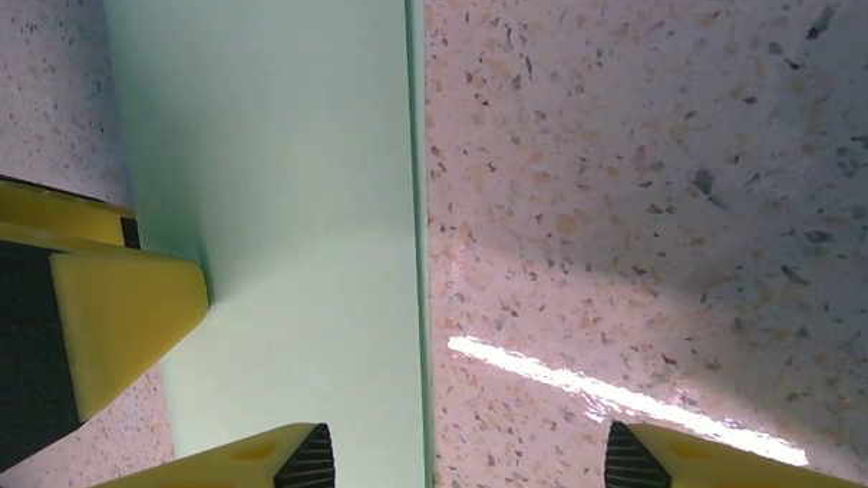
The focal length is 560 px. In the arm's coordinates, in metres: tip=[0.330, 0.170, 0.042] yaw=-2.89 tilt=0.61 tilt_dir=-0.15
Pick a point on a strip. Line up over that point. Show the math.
Strip: pixel (274, 151)
Spot straight below the gripper: (555, 371)
Offset right in the image ≈ -0.082 m
Offset up in the image ≈ 0.045 m
Image right, in the arm's axes = (cos(yaw), sin(yaw)) = (cos(-2.89), sin(-2.89)) = (-0.969, -0.249)
Image up, in the arm's axes = (-sin(yaw), cos(yaw)) = (0.249, -0.969)
Move = offset right * image right + offset up * image up = -0.082 * (-0.969, -0.249) + 0.045 * (0.249, -0.969) = (0.091, -0.023) m
New position = tip + move = (0.330, 0.170) + (0.091, -0.023) = (0.421, 0.147) m
Length of the move = sqrt(0.091^2 + (-0.023)^2) = 0.094 m
Lined up before moving (within 0.02 m)? 0.094 >= 0.02, so no
